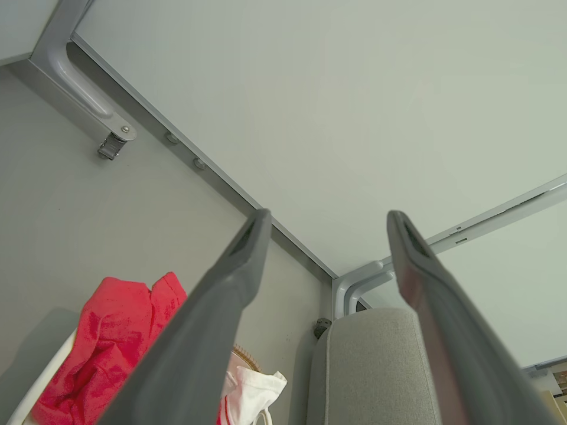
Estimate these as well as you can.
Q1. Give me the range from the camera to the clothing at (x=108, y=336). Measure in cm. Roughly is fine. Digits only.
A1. 35

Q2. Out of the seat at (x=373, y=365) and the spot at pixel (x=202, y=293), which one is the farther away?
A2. seat at (x=373, y=365)

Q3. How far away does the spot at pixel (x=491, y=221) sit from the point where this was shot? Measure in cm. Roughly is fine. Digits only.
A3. 78

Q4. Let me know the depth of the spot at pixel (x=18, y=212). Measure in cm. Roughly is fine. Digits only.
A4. 50

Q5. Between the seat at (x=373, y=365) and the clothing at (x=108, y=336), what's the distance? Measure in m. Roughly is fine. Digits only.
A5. 0.50

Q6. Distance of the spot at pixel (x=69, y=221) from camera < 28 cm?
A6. no

